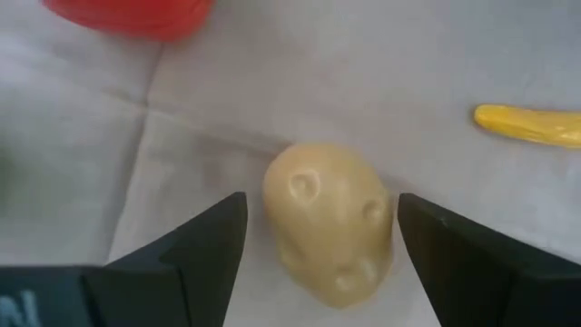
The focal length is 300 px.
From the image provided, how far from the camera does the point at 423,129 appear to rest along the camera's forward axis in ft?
0.400

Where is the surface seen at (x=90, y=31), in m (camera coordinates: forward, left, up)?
(0.098, 0.067, 0.044)

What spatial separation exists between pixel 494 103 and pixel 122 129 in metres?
0.149

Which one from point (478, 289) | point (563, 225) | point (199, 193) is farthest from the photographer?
point (563, 225)

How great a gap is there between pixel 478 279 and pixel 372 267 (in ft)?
0.124

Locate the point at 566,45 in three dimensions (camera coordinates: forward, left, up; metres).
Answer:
(0.125, -0.117, 0.050)

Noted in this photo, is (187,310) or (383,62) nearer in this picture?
(187,310)

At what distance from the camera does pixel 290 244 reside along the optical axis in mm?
102

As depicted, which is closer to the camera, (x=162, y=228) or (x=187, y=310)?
(x=187, y=310)

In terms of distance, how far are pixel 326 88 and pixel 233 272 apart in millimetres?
75

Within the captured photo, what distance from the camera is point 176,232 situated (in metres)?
0.073

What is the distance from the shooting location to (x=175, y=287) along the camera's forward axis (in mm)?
63

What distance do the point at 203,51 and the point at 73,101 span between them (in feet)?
0.156

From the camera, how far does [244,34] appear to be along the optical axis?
0.105m

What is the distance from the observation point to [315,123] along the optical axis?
0.115 m

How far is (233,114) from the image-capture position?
0.110 metres

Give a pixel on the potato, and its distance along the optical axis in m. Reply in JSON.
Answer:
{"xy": [331, 222], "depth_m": 0.095}

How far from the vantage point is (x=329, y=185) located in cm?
9.6
